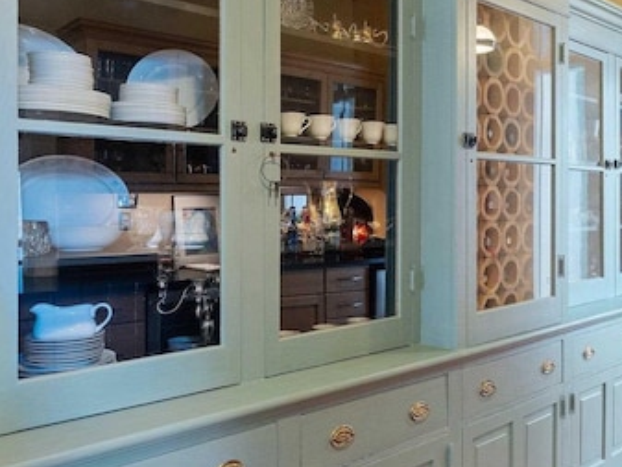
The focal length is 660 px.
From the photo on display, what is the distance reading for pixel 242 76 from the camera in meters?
1.75

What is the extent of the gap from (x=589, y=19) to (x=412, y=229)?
1.66m

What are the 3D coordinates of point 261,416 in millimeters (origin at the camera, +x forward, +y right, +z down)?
(1674, -115, 449)

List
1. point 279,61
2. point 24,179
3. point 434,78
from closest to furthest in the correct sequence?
point 24,179 < point 279,61 < point 434,78

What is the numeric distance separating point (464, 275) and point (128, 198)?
110cm

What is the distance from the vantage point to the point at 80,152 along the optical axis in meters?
1.61

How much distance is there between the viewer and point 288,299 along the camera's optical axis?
192cm

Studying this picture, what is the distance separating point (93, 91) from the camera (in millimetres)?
1612

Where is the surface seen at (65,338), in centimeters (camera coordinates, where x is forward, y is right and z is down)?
(159, -54, 23)

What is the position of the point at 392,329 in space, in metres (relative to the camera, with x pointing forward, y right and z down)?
(2.16, 0.27, 0.31)

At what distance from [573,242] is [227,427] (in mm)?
2078

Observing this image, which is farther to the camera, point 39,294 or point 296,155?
point 296,155

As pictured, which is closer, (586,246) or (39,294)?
(39,294)

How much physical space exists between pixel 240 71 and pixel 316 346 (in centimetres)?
81

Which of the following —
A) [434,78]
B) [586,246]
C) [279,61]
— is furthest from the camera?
[586,246]

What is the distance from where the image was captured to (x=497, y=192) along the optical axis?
2372mm

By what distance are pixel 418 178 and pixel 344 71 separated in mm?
441

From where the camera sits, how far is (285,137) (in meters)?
1.90

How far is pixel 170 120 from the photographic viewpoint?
5.58 feet

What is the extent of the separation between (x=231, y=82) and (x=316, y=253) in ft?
1.93

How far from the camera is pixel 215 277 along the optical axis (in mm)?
1769

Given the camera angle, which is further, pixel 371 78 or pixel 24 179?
pixel 371 78

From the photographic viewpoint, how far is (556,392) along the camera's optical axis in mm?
2593
